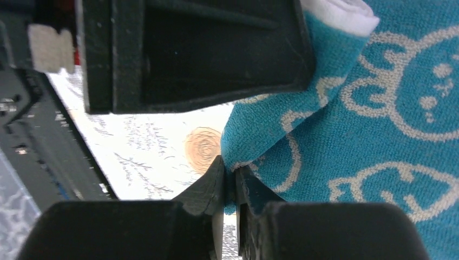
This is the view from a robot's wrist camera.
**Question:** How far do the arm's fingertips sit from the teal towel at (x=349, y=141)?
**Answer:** 70 mm

